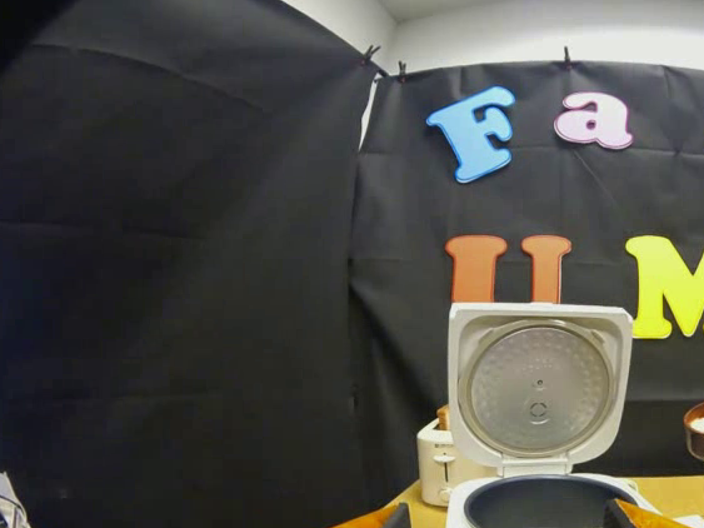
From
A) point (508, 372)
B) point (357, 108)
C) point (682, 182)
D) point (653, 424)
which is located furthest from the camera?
point (357, 108)

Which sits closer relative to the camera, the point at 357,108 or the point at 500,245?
the point at 500,245

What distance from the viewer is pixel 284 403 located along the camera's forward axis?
865mm

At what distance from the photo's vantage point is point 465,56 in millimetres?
1205

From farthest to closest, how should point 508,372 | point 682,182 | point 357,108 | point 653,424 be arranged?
point 357,108
point 682,182
point 653,424
point 508,372

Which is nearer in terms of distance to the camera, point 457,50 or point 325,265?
point 325,265

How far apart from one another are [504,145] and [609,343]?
830 mm

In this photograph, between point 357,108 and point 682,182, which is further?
point 357,108

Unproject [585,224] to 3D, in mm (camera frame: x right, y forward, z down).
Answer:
(578, 886, -134)

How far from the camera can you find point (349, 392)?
988mm

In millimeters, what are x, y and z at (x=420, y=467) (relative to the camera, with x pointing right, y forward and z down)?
(95, 608, 398)

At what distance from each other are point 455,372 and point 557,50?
1.272 metres

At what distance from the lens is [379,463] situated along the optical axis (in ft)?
3.177

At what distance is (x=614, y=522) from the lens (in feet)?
0.291

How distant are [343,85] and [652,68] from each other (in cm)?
95.4

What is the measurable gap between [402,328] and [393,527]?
904mm

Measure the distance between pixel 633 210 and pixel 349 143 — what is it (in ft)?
2.670

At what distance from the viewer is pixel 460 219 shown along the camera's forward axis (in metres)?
1.043

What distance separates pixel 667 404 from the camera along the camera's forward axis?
0.643m

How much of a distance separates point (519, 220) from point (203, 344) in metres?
0.826

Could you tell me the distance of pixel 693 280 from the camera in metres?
0.705

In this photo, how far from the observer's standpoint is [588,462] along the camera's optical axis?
0.698 meters

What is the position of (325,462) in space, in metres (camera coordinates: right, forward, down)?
(-0.105, 0.884, 0.532)
